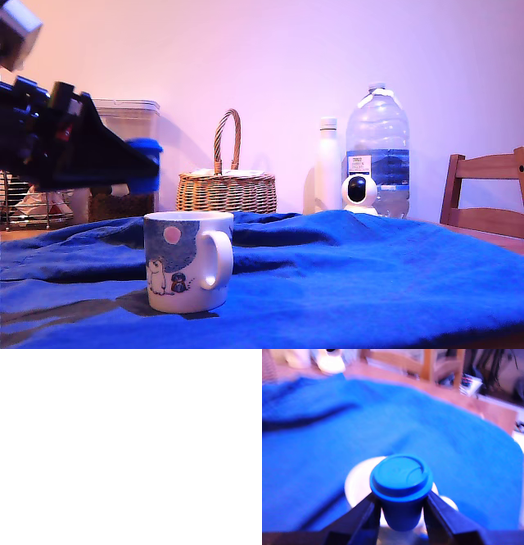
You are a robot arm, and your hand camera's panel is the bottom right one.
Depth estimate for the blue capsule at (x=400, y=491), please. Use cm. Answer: 9.9
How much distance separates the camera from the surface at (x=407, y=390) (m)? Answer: 0.493
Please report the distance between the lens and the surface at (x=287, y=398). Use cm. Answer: 39.0
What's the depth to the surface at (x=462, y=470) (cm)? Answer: 32.0
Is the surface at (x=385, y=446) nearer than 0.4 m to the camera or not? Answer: Yes
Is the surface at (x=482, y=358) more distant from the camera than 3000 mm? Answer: No
